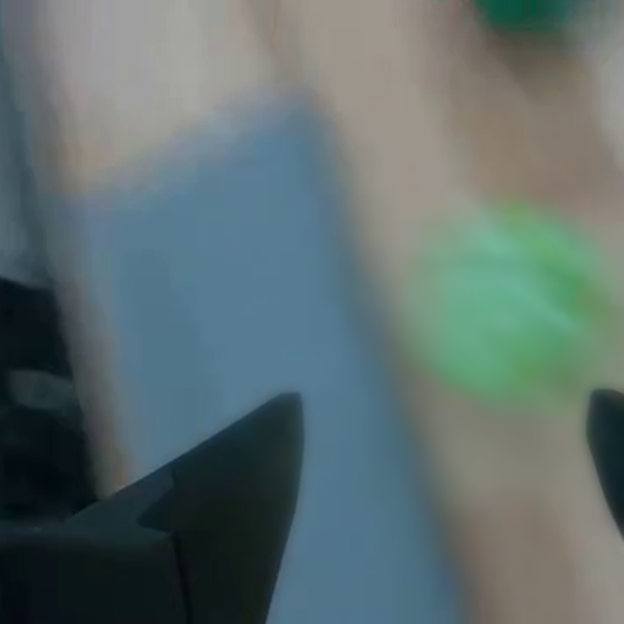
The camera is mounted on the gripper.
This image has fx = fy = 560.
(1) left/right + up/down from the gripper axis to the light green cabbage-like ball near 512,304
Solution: Right: 0.022 m, up: 0.004 m
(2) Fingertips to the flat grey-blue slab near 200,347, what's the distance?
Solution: 0.132 m
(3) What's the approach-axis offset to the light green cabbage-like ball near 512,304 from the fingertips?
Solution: 0.050 m
